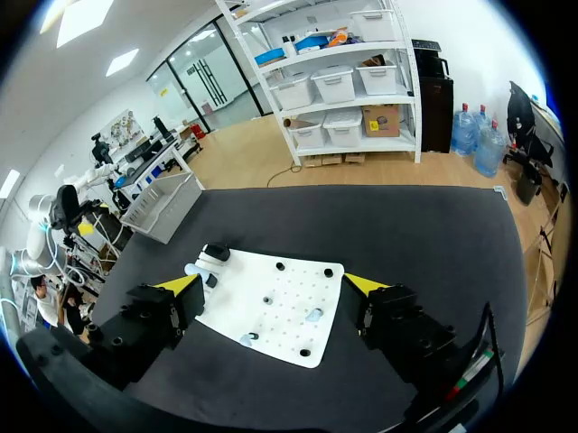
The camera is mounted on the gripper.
1. Tell me the distance from the camera to the case seen at [197, 268].
Seen from the camera, the case seen at [197, 268] lies at a depth of 0.32 meters.
2. I'm wondering how far the case seen at [197, 268] is from the board seen at [280, 320].
Measured point to point, the board seen at [280, 320] and the case seen at [197, 268] are 0.18 meters apart.
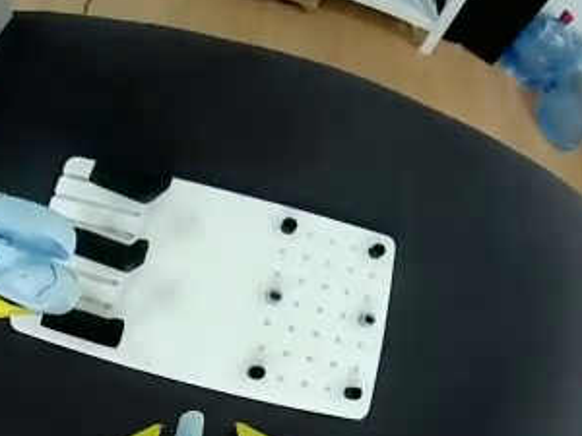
3. Tell me the distance from the camera to the point at [59, 254].
Seen from the camera, the point at [59, 254] lies at a depth of 0.15 meters.
4. I'm wondering how far the point at [146, 208] is from the point at [408, 55].
Measured point to point, the point at [408, 55] and the point at [146, 208] are 1.57 meters apart.
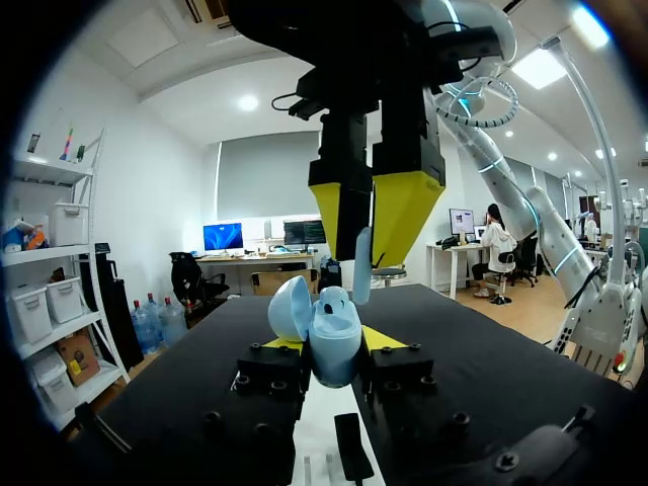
5. Tell me the distance from the camera to the earbud seen at [361, 264].
Seen from the camera, the earbud seen at [361, 264] lies at a depth of 0.08 meters.
6. I'm wondering how far the point at [306, 405] is from the earbud seen at [361, 264].
Measured point to point, the earbud seen at [361, 264] and the point at [306, 405] are 0.21 meters apart.
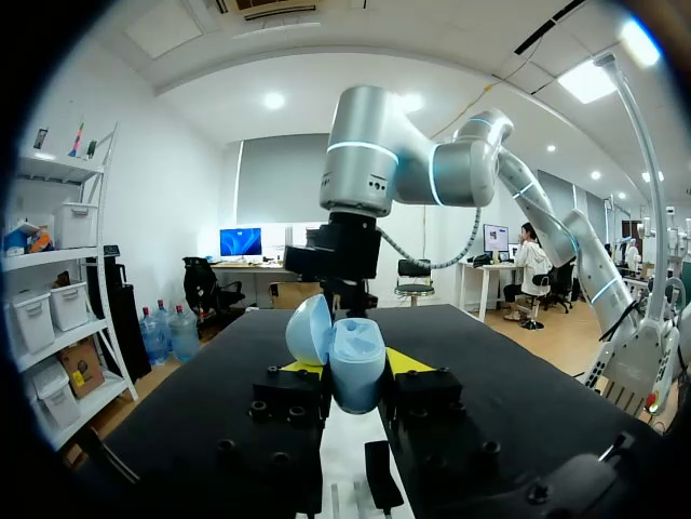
7. Tell me the distance from the camera to the point at [212, 398].
Seen from the camera, the point at [212, 398] lies at a depth of 0.23 meters.
8. I'm wondering how far the case seen at [356, 367] is from the point at [248, 245].
Measured point to point, the point at [248, 245] and the case seen at [356, 367] are 2.76 meters apart.
